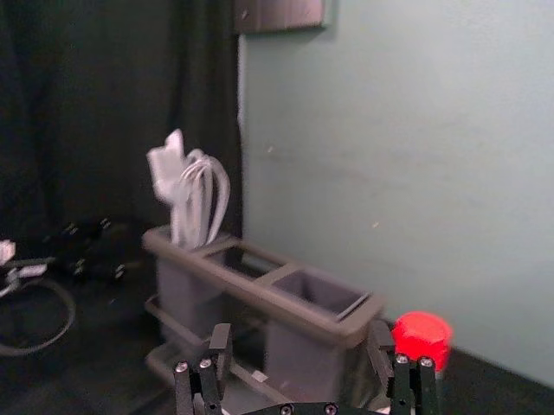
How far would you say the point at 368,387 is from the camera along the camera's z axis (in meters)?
0.378

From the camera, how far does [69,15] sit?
69.9 centimetres

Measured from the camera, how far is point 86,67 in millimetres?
743

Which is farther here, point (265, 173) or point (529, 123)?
point (265, 173)

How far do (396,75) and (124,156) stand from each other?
66.1 centimetres

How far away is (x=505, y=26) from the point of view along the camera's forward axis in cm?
58.6

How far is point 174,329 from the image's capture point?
35.0 cm

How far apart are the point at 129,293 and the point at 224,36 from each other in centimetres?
68.7

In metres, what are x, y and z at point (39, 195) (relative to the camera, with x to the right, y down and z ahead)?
(-0.525, -0.027, 0.748)

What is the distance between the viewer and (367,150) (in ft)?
2.553

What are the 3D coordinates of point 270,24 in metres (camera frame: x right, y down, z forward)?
(-0.014, -0.441, 0.812)

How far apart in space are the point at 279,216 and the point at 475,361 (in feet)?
2.053

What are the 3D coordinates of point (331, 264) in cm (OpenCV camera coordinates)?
(14.7, 14.9, 90.3)

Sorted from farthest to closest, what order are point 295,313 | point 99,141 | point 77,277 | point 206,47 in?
point 206,47
point 99,141
point 77,277
point 295,313

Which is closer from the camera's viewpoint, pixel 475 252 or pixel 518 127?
pixel 518 127

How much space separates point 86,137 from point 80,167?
72mm

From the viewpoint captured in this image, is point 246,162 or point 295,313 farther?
point 246,162

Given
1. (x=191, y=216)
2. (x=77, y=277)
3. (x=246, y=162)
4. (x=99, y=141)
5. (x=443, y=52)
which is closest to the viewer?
(x=191, y=216)

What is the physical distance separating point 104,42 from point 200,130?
0.296 m

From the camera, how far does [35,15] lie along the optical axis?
66.5 cm

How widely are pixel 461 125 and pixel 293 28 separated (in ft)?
1.437

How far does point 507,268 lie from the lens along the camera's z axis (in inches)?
25.94

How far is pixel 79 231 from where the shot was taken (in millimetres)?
431
